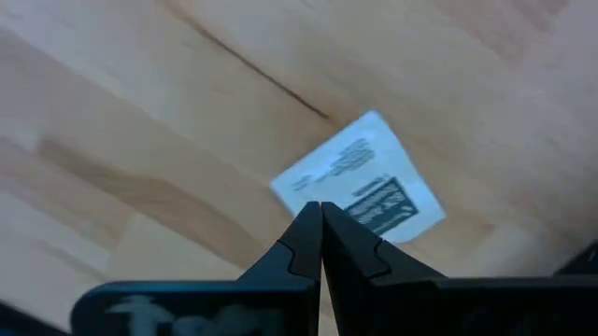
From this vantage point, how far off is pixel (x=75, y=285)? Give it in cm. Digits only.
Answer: 15.7
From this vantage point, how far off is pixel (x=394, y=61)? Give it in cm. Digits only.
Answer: 10.6
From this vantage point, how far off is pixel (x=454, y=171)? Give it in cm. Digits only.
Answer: 11.9
